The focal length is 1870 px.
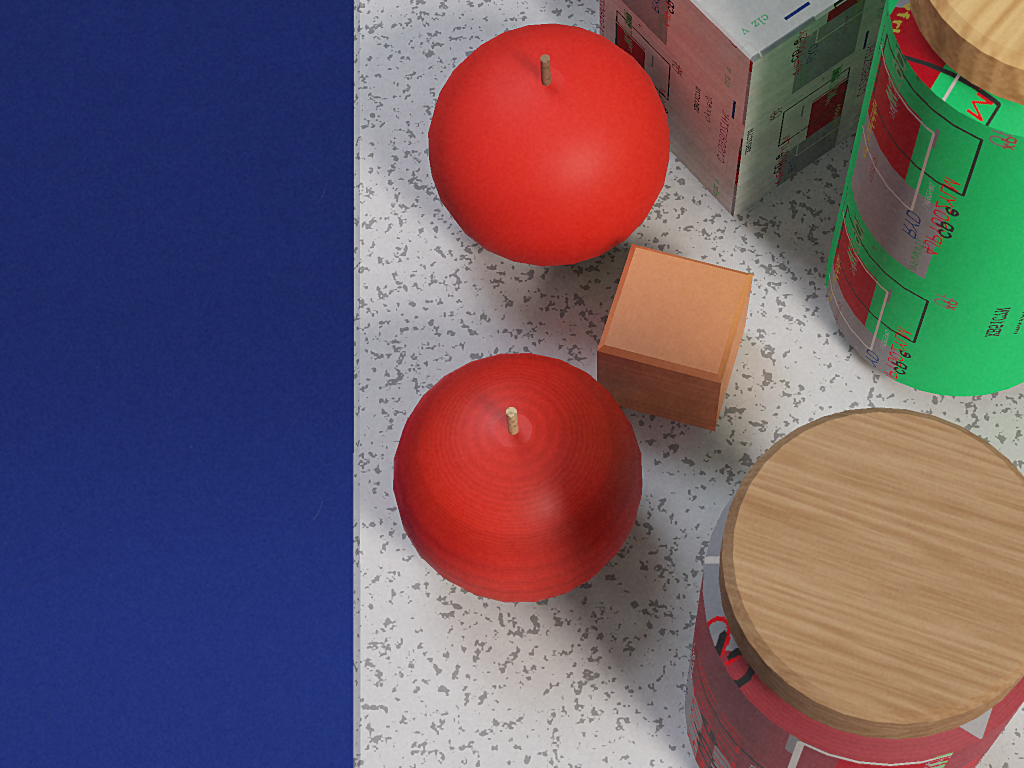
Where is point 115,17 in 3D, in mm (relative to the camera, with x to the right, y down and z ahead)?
(-312, -288, 1474)

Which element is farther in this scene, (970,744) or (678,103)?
(678,103)

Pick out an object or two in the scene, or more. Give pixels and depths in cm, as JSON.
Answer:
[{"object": "jar", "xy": [862, 601], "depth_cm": 35.9}]

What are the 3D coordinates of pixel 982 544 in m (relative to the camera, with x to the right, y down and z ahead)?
(0.091, 0.031, 0.363)

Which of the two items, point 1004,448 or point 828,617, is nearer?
point 828,617

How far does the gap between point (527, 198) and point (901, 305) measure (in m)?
0.10

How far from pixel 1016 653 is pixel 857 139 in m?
0.15

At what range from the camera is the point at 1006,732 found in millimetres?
462

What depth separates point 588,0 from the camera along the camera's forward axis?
1.848 feet

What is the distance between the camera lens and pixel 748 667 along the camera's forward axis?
0.37 meters

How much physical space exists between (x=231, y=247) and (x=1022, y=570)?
107.2cm

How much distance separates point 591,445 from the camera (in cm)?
44.3

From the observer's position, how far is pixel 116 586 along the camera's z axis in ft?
4.16

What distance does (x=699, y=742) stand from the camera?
44.0 centimetres

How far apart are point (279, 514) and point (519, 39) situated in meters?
0.83

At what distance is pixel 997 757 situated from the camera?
1.507 feet

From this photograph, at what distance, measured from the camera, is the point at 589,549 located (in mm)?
446

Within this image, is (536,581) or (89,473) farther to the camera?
(89,473)
